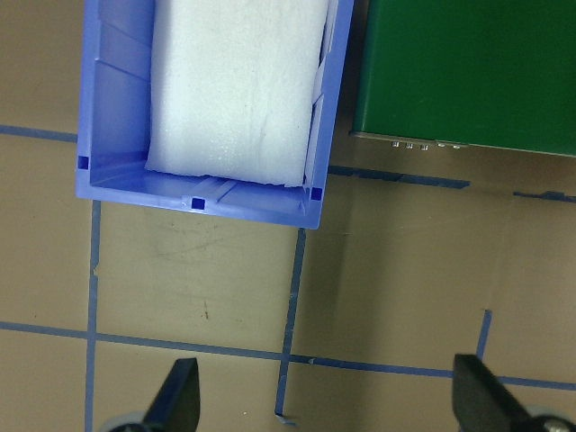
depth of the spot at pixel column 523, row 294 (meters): 0.502
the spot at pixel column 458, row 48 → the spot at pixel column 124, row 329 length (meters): 0.477
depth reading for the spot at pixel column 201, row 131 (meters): 0.431
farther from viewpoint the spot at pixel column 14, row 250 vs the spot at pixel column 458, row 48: spot at pixel column 14, row 250
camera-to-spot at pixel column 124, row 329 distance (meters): 0.506
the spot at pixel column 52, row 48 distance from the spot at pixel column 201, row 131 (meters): 0.185
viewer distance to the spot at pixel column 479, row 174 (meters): 0.472
